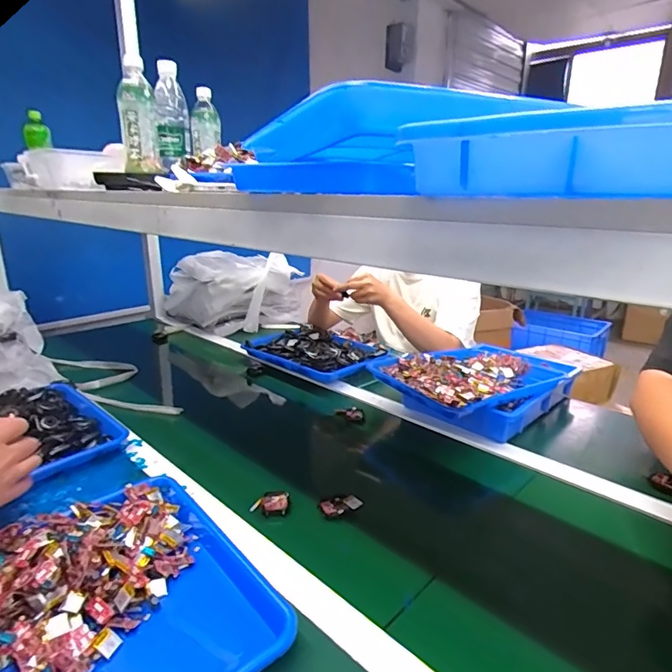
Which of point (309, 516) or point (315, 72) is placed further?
point (315, 72)

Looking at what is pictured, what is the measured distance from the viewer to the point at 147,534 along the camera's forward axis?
55.0 centimetres

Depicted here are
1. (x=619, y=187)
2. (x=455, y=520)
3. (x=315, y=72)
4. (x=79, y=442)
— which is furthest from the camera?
(x=315, y=72)

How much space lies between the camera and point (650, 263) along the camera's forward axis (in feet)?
0.80

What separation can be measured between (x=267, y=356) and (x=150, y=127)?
56.5 centimetres

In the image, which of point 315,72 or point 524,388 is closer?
point 524,388

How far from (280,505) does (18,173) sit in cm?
98.0

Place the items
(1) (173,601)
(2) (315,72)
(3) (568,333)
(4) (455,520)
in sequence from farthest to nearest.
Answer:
1. (3) (568,333)
2. (2) (315,72)
3. (4) (455,520)
4. (1) (173,601)

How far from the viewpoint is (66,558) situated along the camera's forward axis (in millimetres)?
476

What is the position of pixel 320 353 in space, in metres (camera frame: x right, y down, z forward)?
(-0.037, 0.041, 1.087)

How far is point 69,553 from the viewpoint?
1.575ft

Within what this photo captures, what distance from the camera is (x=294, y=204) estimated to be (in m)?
0.41

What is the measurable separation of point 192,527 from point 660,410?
0.68m

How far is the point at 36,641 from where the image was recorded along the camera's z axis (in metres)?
0.42

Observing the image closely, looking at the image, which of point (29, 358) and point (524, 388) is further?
point (29, 358)

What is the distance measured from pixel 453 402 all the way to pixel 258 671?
0.47m

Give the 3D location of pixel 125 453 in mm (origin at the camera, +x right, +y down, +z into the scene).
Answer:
(-345, 193, 761)

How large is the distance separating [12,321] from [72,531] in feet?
2.06

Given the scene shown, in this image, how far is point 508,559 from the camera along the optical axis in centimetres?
79.3

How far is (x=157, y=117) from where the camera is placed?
2.638 ft

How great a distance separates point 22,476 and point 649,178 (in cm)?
62.9

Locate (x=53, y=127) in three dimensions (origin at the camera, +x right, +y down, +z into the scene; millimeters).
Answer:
(-768, -566, 1263)

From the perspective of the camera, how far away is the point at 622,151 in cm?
24.0
